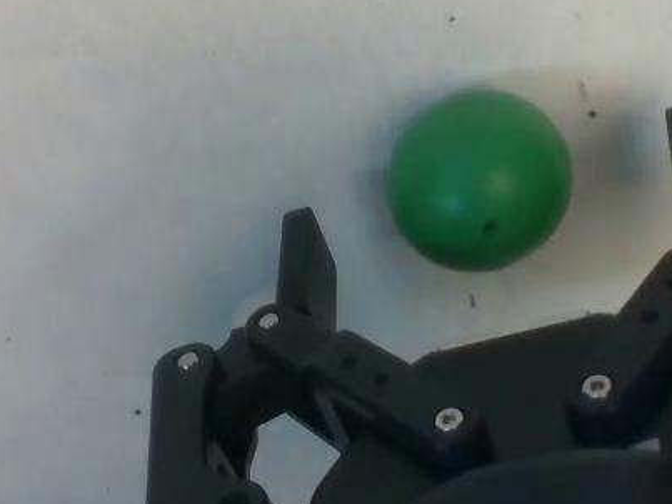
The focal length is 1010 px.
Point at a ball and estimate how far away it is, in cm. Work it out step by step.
Pixel: (481, 177)
Edges: (398, 230), (558, 130)
Span in the image = sqrt((558 - 398)**2 + (230 - 130)**2) = 189 px
Physical span ~ 4.3 cm
Depth = focal length * physical span / span in the image = 1010 * 4.3 / 189 = 23.0 cm
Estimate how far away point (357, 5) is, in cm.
23.8
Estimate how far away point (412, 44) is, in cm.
24.4
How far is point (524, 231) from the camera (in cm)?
22.9
